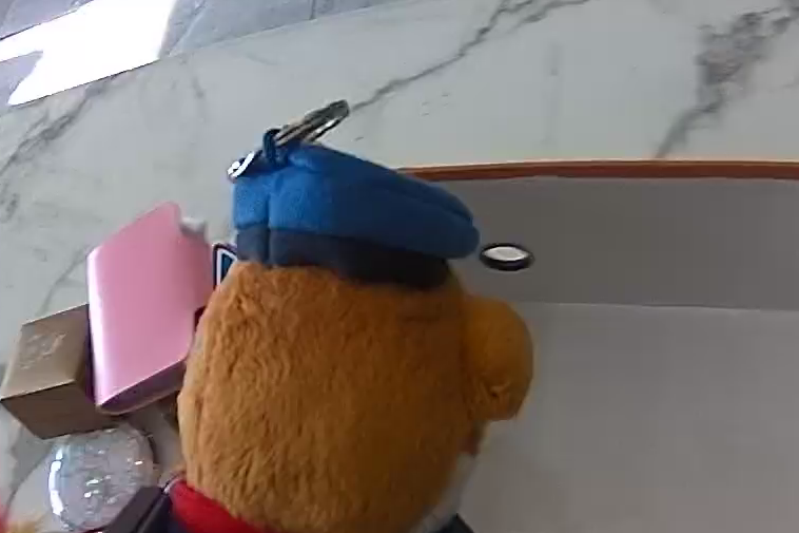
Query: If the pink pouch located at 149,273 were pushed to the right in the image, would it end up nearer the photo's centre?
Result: Yes.
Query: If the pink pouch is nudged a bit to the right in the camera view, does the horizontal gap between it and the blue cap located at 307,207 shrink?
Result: Yes.
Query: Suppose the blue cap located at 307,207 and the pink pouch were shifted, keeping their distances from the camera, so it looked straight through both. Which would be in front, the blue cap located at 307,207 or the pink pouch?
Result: The blue cap.
